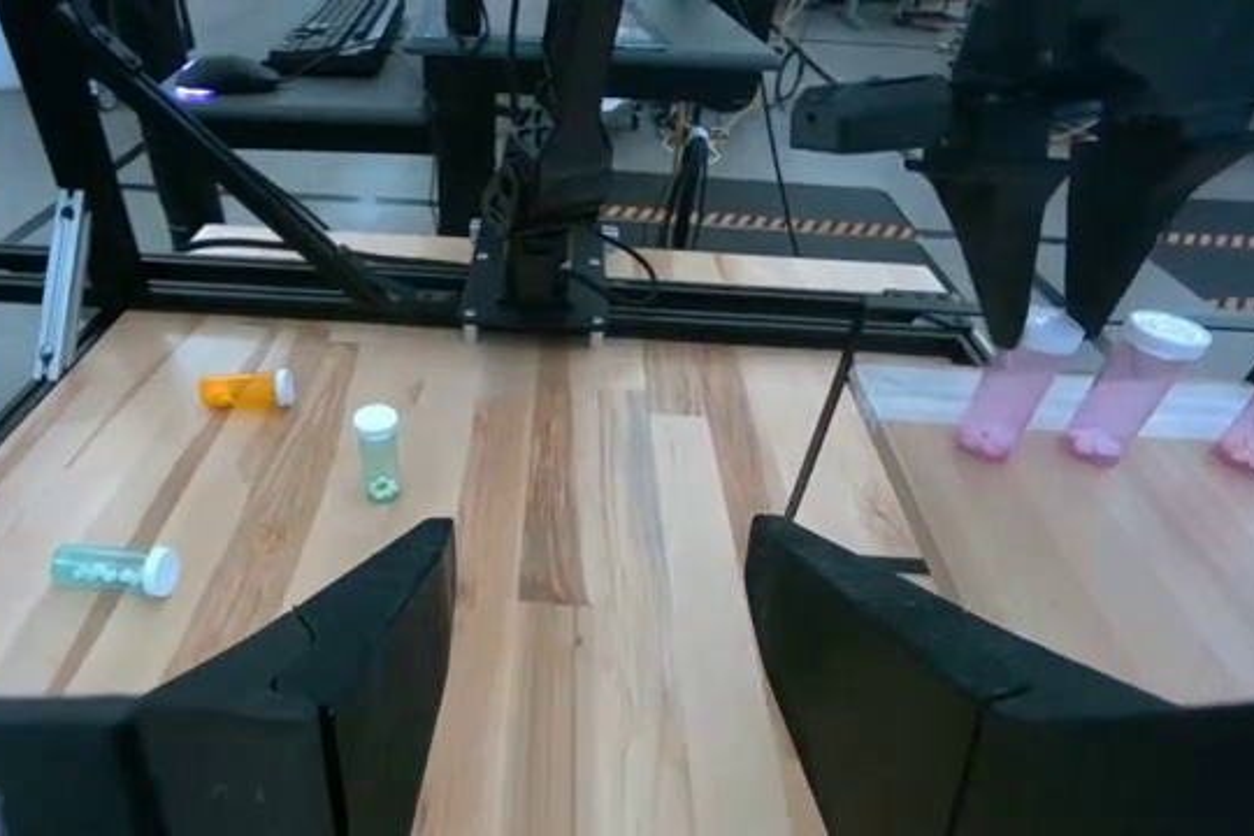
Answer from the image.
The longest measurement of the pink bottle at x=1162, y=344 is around 0.07 m.
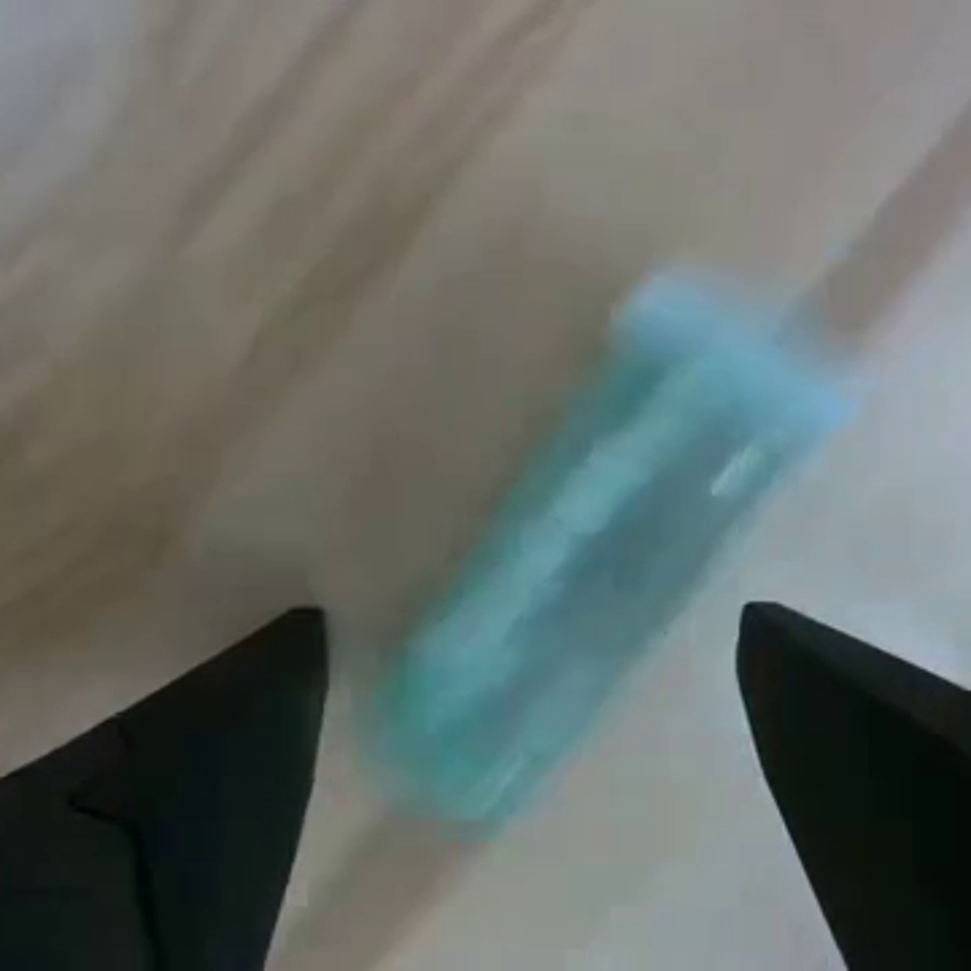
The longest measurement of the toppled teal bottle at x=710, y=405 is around 0.08 m.
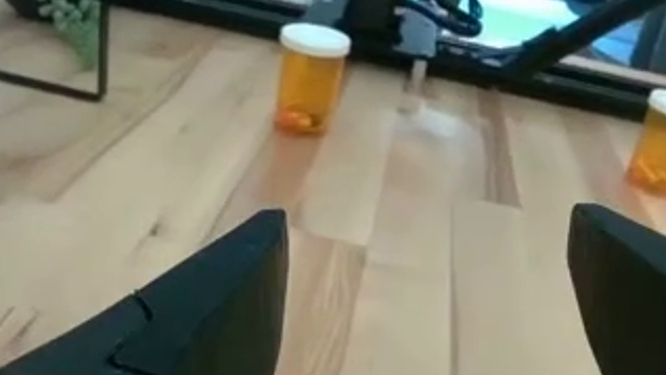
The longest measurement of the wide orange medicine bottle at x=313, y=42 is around 0.07 m.
